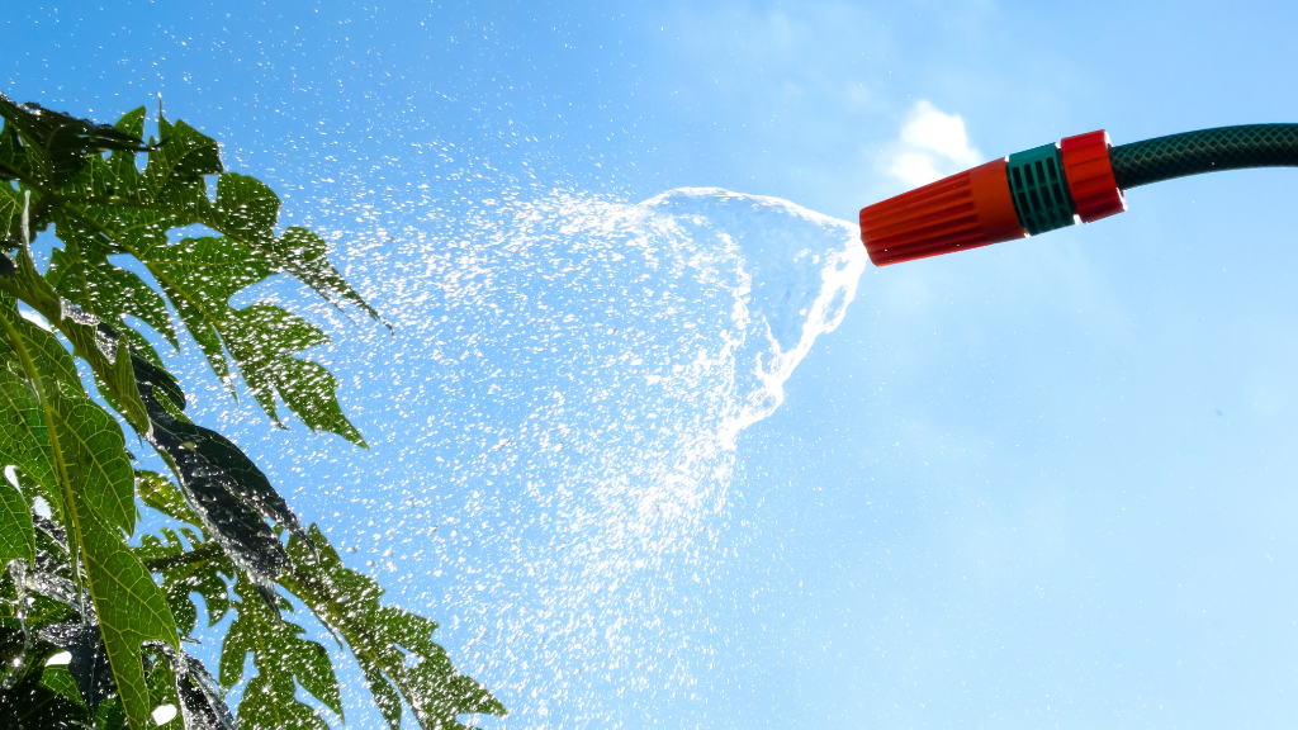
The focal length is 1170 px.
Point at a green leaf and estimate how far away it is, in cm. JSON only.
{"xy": [275, 667], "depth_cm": 66.5}
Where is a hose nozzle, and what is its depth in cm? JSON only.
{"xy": [995, 203], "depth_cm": 48.6}
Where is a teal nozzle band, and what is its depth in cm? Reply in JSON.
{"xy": [1040, 190], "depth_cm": 47.9}
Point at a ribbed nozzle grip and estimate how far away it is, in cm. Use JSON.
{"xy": [942, 217], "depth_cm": 50.3}
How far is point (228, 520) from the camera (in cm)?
47.3
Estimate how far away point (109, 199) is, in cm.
57.9
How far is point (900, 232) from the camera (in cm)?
51.6
